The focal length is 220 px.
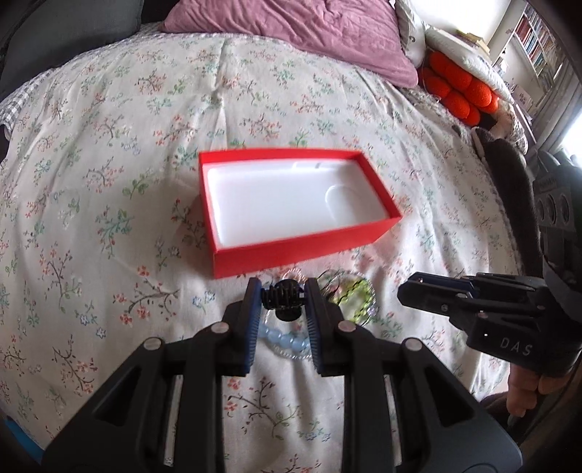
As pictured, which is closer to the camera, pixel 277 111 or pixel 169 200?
pixel 169 200

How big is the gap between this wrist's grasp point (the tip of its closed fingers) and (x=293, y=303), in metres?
0.018

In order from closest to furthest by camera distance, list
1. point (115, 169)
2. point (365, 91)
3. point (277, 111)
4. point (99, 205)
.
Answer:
point (99, 205) < point (115, 169) < point (277, 111) < point (365, 91)

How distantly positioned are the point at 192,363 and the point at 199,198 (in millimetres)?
173

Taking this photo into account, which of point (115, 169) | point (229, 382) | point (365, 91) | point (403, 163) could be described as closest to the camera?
point (229, 382)

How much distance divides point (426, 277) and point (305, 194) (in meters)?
0.129

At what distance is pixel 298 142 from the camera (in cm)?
28.8

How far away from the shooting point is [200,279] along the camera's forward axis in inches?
6.87

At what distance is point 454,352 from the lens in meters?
0.197

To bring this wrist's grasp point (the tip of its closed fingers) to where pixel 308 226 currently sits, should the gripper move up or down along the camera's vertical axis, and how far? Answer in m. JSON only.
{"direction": "up", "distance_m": 0.037}

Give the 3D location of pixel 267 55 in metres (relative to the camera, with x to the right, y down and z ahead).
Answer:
(-0.027, -0.335, 0.335)

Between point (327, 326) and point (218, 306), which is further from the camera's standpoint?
point (218, 306)

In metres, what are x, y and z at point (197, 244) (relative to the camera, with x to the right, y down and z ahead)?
(-0.074, 0.013, 0.186)

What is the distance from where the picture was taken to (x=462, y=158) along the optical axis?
0.403 metres

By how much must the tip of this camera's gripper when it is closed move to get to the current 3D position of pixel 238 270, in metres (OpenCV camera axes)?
(-0.034, -0.002, 0.046)

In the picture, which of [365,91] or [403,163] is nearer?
[403,163]

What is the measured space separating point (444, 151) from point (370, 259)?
41.3 centimetres

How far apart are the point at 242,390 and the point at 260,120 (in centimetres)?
31.1

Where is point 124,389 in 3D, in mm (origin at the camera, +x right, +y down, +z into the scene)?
(-51, 52, 44)

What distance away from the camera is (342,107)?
0.354 metres

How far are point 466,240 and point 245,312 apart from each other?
400 mm

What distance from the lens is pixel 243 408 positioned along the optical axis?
133 mm

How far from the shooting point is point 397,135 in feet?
1.222

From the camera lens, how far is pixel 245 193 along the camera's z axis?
0.185m

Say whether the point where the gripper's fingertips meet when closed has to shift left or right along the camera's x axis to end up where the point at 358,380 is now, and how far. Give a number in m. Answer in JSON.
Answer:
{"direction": "right", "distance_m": 0.022}

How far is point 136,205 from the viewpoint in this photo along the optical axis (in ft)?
0.601

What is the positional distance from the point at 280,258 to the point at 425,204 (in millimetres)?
271
